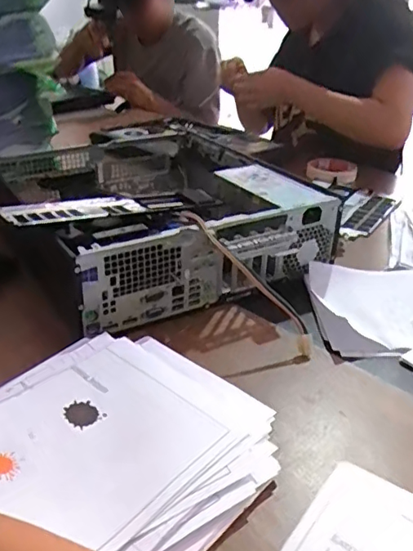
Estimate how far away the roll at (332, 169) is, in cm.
101.5
